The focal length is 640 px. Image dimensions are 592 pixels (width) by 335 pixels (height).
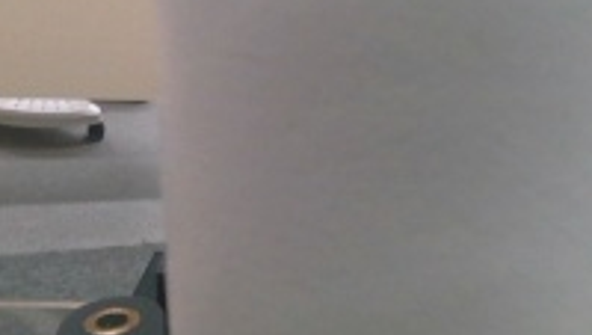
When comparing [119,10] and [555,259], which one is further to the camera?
[119,10]

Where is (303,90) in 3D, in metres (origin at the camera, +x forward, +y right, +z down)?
(0.051, 0.001, -0.006)

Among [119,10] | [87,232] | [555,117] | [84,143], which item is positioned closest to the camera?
[555,117]

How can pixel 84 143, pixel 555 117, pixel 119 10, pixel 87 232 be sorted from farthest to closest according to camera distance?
pixel 84 143 → pixel 87 232 → pixel 119 10 → pixel 555 117

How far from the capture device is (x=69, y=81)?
1.305 metres

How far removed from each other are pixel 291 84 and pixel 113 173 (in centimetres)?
171.0

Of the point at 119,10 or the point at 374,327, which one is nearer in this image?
the point at 374,327

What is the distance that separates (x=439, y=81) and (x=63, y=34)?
131.4 cm

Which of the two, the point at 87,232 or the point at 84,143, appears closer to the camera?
the point at 87,232

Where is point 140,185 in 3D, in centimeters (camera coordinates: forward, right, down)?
(166.6, -40.1, 4.6)

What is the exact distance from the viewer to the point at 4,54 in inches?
48.73

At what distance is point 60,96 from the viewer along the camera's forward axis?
1313 millimetres

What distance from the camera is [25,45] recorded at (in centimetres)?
124.1

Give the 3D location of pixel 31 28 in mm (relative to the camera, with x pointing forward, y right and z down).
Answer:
(1228, -504, -265)

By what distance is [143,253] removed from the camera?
1.409 meters

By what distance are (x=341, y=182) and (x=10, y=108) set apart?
70.81 inches

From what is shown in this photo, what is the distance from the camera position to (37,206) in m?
1.503

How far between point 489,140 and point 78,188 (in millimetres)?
1652

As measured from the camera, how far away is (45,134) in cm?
183.0

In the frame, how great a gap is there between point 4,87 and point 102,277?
0.423m

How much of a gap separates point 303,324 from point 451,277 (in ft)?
0.045

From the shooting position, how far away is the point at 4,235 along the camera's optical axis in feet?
4.542

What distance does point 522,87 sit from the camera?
4.8 cm
